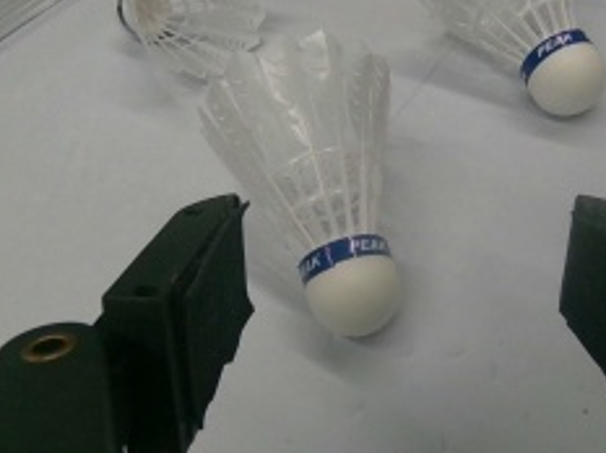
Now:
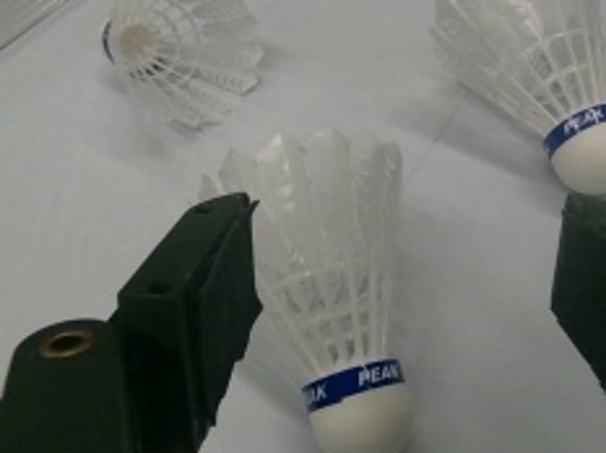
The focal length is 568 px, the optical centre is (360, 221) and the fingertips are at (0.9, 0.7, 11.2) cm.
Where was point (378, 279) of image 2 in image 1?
[368, 168]
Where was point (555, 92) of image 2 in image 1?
[529, 21]
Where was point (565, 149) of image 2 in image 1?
[539, 72]
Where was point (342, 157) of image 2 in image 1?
[334, 58]
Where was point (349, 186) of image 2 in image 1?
[342, 82]
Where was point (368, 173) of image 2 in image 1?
[358, 74]
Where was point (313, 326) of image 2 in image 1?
[308, 205]
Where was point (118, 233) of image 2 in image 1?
[130, 169]
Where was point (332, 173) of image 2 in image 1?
[326, 72]
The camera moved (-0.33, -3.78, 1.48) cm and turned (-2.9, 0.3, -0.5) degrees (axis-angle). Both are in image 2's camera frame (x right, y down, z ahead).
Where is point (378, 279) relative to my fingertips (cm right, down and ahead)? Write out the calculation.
In image 1: (368, 168)
Lens distortion: small
Corrected for the turn = (368, 168) rotated by (2.9, -0.3, 0.5) degrees = (366, 139)
Shift in y = 139 − 279 = -140 px
Pixels from centre = 139 − 221 = -82 px
Depth = (focal length × move down − pixels from centre × move ahead) ÷ shift = (568 × (-3.78) − (-82) × 1.48) ÷ (-140) = (-2147.04 − (-121.36)) ÷ (-140) = -2025.68 ÷ (-140) = 14.5 cm
Right of the camera = (x − centre x) × depth ÷ focal length = (378 − 360) × 14.5 ÷ 568 = 0.5 cm
Down from the camera = (y − centre y) × depth ÷ focal length = (279 − 221) × 14.5 ÷ 568 = 1.5 cm
Offset = (right, down, depth) − fingertips = (0.5, 1.5, 14.5) − (0.9, 0.7, 11.2) = (-0.4, 0.8, 3.3) cm
Between the fingers? no
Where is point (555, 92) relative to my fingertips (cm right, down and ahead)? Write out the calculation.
In image 1: (529, 21)
Lens distortion: small
Corrected for the turn = (529, 21) rotated by (2.9, -0.3, 0.5) degrees = (531, -10)
Shift in y = -10 − 92 = -102 px
Pixels from centre = -10 − 221 = -231 px
Depth = (focal length × move down − pixels from centre × move ahead) ÷ shift = (568 × (-3.78) − (-231) × 1.48) ÷ (-102) = (-2147.04 − (-341.88)) ÷ (-102) = -1805.16 ÷ (-102) = 17.7 cm
Right of the camera = (x − centre x) × depth ÷ focal length = (555 − 360) × 17.7 ÷ 568 = 6.1 cm
Down from the camera = (y − centre y) × depth ÷ focal length = (92 − 221) × 17.7 ÷ 568 = -4.0 cm
Offset = (right, down, depth) − fingertips = (6.1, -4.0, 17.7) − (0.9, 0.7, 11.2) = (5.2, -4.7, 6.5) cm
Between the fingers? no
